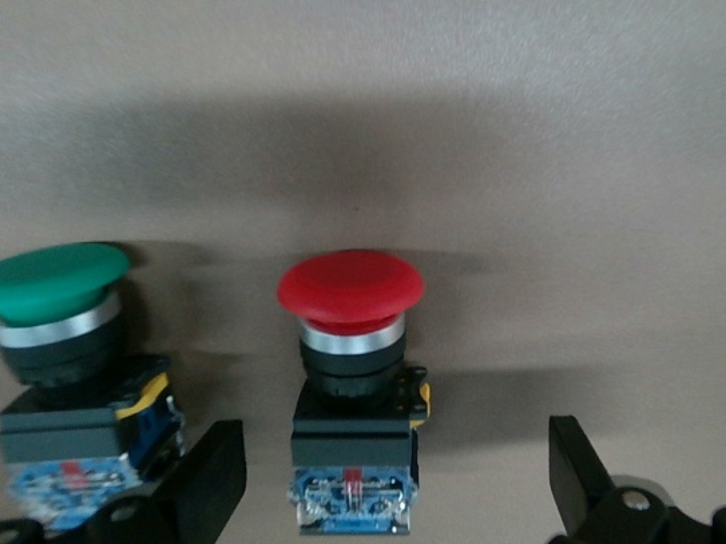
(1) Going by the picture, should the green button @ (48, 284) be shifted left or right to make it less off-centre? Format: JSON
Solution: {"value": "right"}
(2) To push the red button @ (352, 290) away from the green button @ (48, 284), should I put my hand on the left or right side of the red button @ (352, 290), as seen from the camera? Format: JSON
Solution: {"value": "left"}
